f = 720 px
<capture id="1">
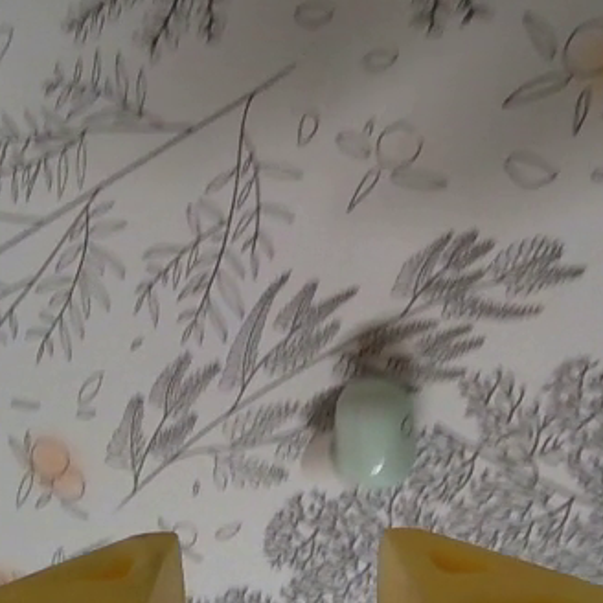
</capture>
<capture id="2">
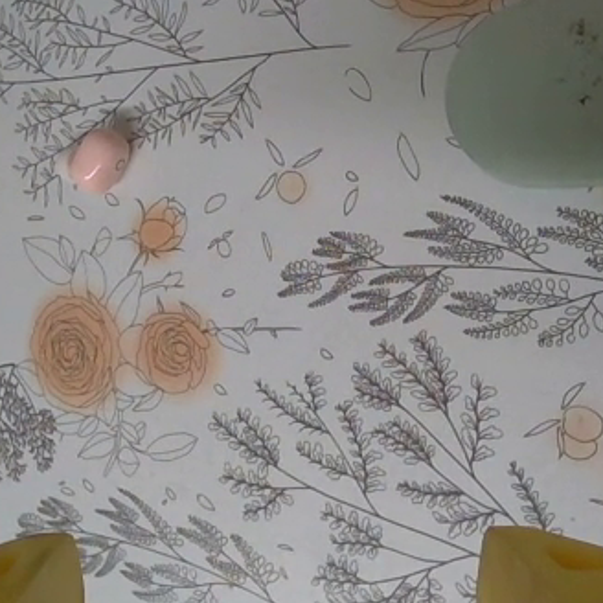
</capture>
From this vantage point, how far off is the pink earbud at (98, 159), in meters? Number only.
0.222
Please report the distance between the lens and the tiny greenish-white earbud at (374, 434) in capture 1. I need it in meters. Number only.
0.134
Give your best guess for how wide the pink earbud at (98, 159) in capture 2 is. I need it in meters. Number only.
0.016
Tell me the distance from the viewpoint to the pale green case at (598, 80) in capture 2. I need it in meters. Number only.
0.145
